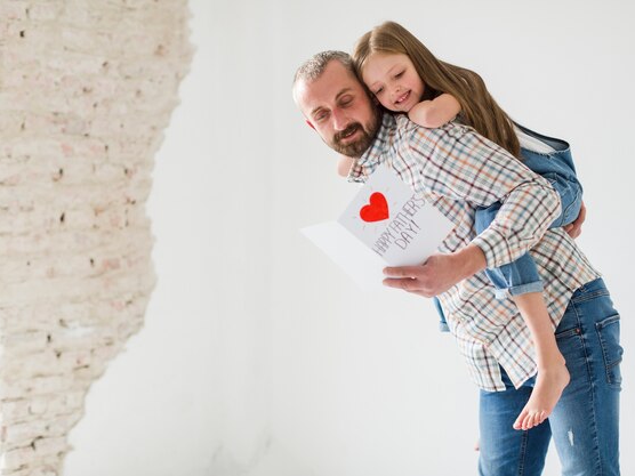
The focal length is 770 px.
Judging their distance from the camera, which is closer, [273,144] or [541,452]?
[541,452]

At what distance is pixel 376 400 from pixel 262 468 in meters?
0.67

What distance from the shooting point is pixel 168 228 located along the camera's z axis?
9.70 ft

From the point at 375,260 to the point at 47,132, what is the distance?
57.7 inches

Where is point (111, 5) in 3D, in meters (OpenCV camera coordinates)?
(-0.72, -0.81, 2.66)

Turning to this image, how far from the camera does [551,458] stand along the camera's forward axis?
7.80 feet

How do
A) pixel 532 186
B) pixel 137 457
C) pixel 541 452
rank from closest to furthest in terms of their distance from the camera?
pixel 532 186
pixel 541 452
pixel 137 457

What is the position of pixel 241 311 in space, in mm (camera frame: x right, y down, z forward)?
(-319, 307, 3225)

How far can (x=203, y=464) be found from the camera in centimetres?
315

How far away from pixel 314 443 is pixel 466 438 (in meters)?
0.77

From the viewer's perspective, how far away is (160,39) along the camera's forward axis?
2.84 meters

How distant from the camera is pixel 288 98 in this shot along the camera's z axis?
311 cm

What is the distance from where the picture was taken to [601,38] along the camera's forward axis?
2.18 m

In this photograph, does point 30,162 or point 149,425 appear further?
point 149,425

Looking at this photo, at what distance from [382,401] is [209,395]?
74 cm

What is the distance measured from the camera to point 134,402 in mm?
2885

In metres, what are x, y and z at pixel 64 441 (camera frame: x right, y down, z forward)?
(-0.88, 0.71, 2.67)

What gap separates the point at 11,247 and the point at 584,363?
5.89 ft

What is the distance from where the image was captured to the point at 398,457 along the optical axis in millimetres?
2831

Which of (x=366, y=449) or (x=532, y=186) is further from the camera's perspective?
(x=366, y=449)

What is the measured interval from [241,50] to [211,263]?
2.89 feet

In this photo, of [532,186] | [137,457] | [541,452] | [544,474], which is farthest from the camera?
[137,457]

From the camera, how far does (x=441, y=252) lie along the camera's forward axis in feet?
5.01
